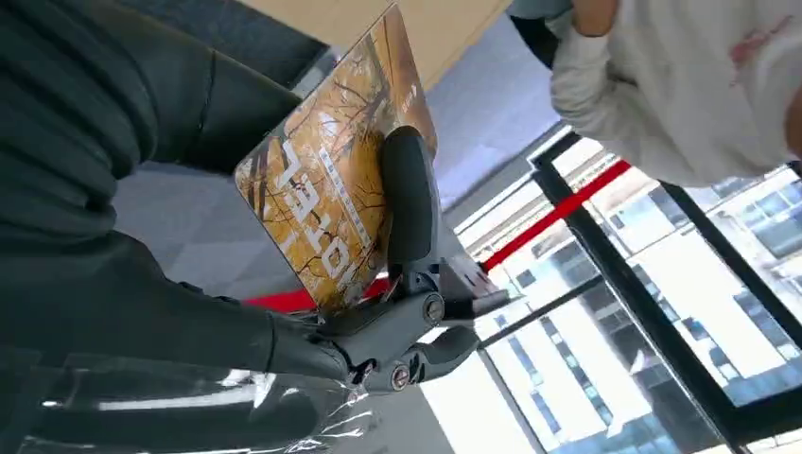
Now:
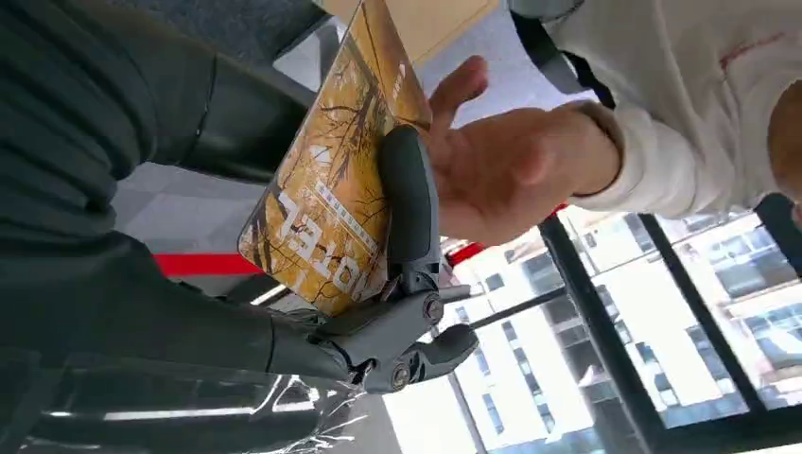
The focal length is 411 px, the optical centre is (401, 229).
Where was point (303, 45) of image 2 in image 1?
[304, 78]
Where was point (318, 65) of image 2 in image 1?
hidden
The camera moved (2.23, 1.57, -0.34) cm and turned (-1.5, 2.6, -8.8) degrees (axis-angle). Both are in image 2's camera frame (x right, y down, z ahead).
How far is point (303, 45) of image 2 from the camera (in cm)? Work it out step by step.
Match in image 1: (304, 78)
Lens distortion: small
Without the rotation = (304, 78) rotated by (1.5, -2.6, 8.8) degrees = (309, 49)
Shift in x = 309 − 303 = 6 px, too small to triangulate
Depth ≈ 142.1 cm
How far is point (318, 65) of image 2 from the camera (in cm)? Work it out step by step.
Match in image 1: hidden, so can't triangulate
Depth ≈ 154.1 cm
